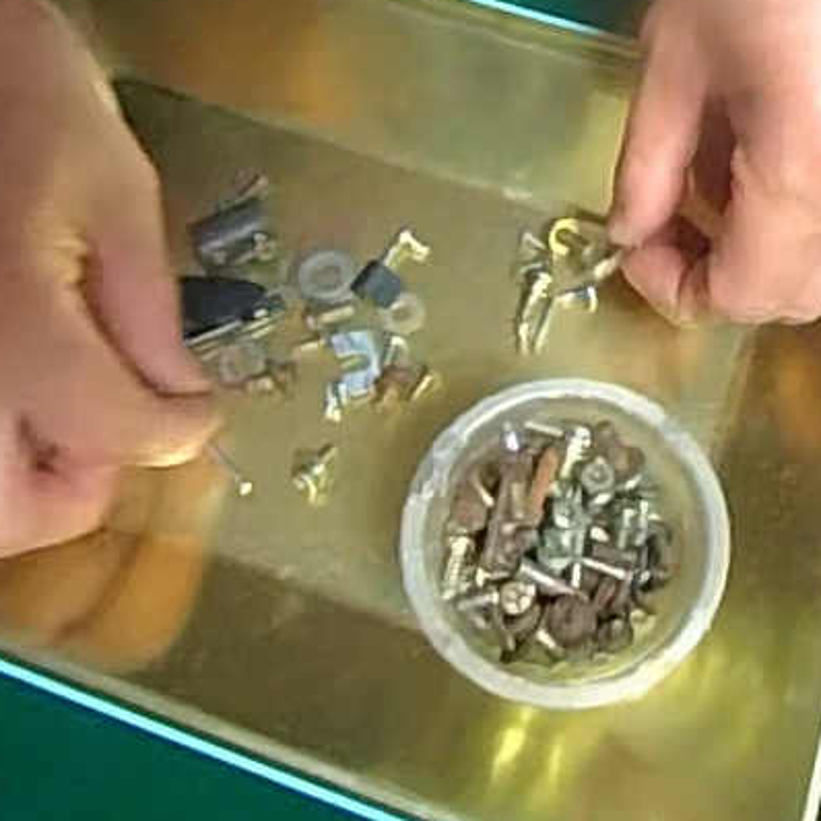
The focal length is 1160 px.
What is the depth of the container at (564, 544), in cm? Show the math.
Opposite edges: (397, 544), (731, 544)
True span ≈ 7.7 cm
Span in the image = 731 - 397 = 334 px
Distance from the camera = focal length × true span / span in the image = 1160 × 7.7 / 334 = 26.7 cm
